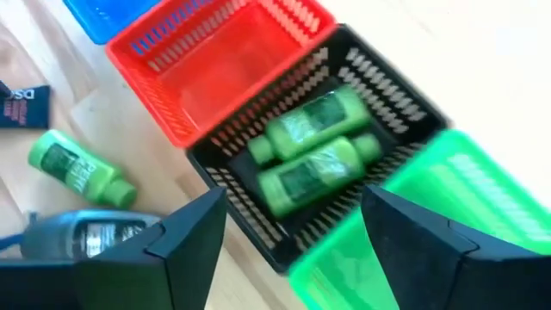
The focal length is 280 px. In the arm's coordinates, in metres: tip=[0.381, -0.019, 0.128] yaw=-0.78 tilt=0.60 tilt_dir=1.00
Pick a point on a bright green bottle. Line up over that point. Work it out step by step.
Bright green bottle: at (308, 176)
Spot straight below the gripper: (307, 211)
Error right in the picture ≈ 0.001 m
Error up in the picture ≈ 0.025 m
Picture right, in the arm's axes = (cos(yaw), sin(yaw)) = (cos(-0.78), sin(-0.78)) = (0.711, -0.703)
Picture up, in the arm's axes = (-sin(yaw), cos(yaw)) = (0.703, 0.711)
Move = error right · picture right + error up · picture up = 0.001 · (0.711, -0.703) + 0.025 · (0.703, 0.711) = (0.018, 0.017) m
Target = tip + move = (0.381, -0.019) + (0.018, 0.017) = (0.399, -0.002) m
Distance to move = √(0.018² + 0.017²) = 0.025 m
Already lined up (within 0.02 m)? 0.025 ≥ 0.02, so no
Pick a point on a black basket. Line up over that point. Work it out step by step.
Black basket: at (343, 61)
Spot straight below the gripper: (307, 211)
Error right in the picture ≈ 0.032 m
Error up in the picture ≈ 0.120 m
Picture right, in the arm's axes = (cos(yaw), sin(yaw)) = (cos(-0.78), sin(-0.78)) = (0.711, -0.703)
Picture up, in the arm's axes = (-sin(yaw), cos(yaw)) = (0.703, 0.711)
Move = error right · picture right + error up · picture up = 0.032 · (0.711, -0.703) + 0.120 · (0.703, 0.711) = (0.107, 0.063) m
Target = tip + move = (0.381, -0.019) + (0.107, 0.063) = (0.488, 0.044) m
Distance to move = √(0.107² + 0.063²) = 0.124 m
Already lined up (within 0.02 m)? 0.124 ≥ 0.02, so no
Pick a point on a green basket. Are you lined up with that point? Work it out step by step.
Green basket: at (452, 180)
Spot straight below the gripper: (307, 211)
Error right in the picture ≈ 0.110 m
Error up in the picture ≈ 0.022 m
Picture right, in the arm's axes = (cos(yaw), sin(yaw)) = (cos(-0.78), sin(-0.78)) = (0.711, -0.703)
Picture up, in the arm's axes = (-sin(yaw), cos(yaw)) = (0.703, 0.711)
Move = error right · picture right + error up · picture up = 0.110 · (0.711, -0.703) + 0.022 · (0.703, 0.711) = (0.094, -0.062) m
Target = tip + move = (0.381, -0.019) + (0.094, -0.062) = (0.475, -0.081) m
Distance to move = √(0.094² + (-0.062)²) = 0.113 m
Lined up (within 0.02 m)? 0.113 ≥ 0.02, so no
